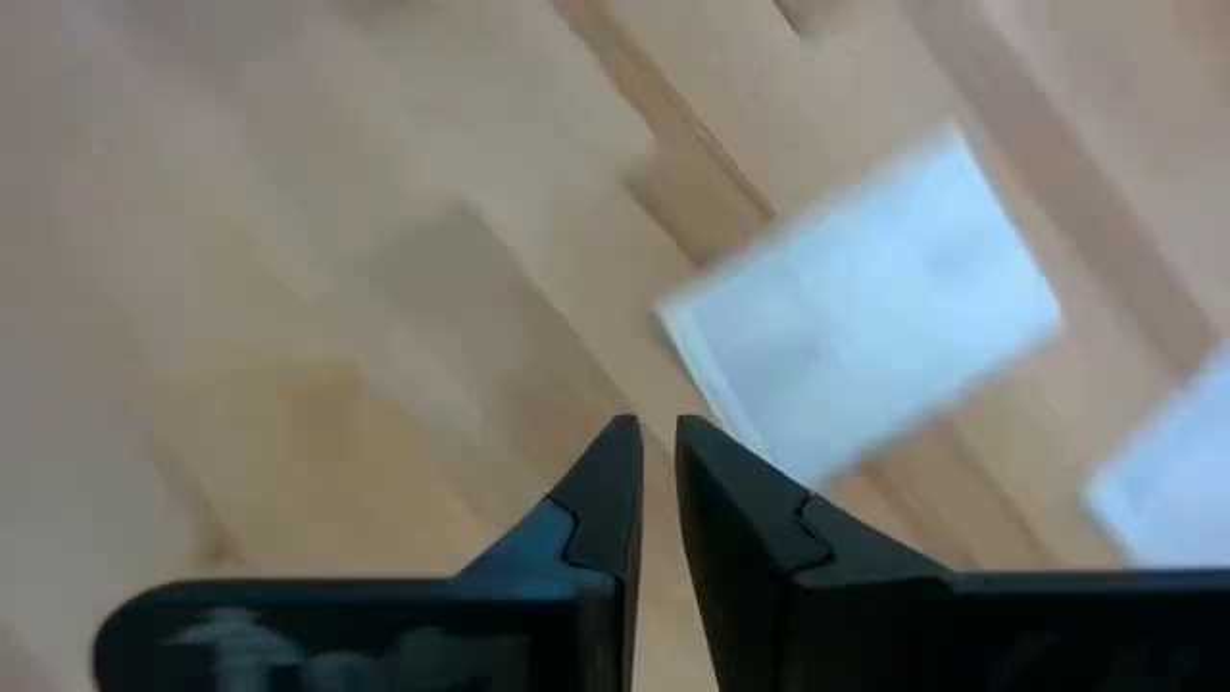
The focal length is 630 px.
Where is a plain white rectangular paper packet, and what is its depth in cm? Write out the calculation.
Pixel: (838, 333)
Endpoints: (714, 409), (1011, 228)
Size in the image = √((1011 − 714)² + (409 − 228)²) = 348 px
Actual size ≈ 8.4 cm
Distance = focal length × actual size ÷ size in the image = 630 × 8.4 ÷ 348 = 15.2 cm
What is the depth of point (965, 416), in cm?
14.8
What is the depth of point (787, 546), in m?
0.063
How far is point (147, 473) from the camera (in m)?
0.132
